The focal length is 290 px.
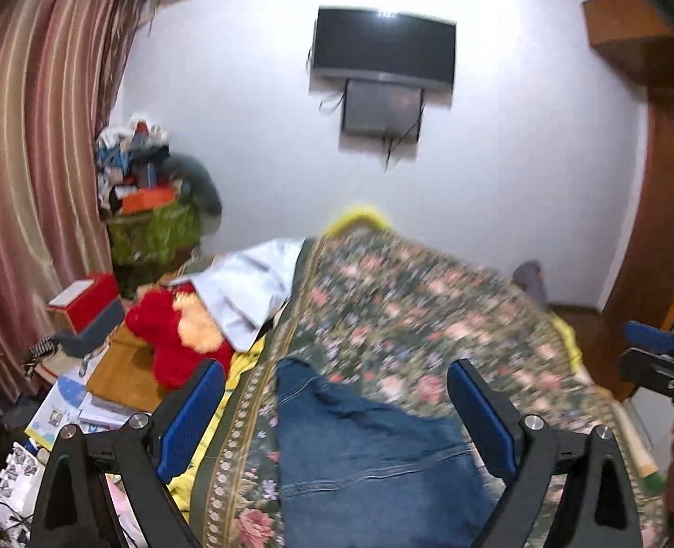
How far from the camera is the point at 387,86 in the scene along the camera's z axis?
4.028ft

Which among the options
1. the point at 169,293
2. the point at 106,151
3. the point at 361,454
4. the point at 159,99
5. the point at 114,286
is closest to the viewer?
the point at 361,454

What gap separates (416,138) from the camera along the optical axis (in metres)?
1.34

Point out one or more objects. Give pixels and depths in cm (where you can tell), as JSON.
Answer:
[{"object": "striped curtain", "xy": [31, 169]}, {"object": "TV", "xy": [383, 48], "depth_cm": 113.5}, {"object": "floral bedspread", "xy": [427, 309], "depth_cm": 72.3}, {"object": "red plush toy", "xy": [176, 337], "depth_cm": 49.2}, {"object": "green basket", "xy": [157, 229], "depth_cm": 124.3}, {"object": "white garment", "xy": [250, 285], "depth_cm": 70.6}]

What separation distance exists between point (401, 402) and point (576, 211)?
77.06 inches

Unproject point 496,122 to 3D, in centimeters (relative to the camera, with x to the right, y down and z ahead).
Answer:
(91.8, -88.0, 129.2)

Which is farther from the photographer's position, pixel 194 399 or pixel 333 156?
pixel 333 156

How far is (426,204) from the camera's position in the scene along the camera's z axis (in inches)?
61.53

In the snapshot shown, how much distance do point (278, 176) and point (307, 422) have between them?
1459 millimetres

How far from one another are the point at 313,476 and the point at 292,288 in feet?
1.78

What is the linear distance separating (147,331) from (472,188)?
166.2 cm

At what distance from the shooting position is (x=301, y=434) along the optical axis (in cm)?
31.6

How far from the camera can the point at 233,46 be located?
1192mm

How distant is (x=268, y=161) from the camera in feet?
4.97

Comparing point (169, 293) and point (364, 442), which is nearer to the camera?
point (364, 442)

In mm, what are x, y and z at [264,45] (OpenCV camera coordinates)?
(-405, -1297, 1196)

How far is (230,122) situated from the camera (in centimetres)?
141.0

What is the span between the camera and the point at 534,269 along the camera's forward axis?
1519 mm
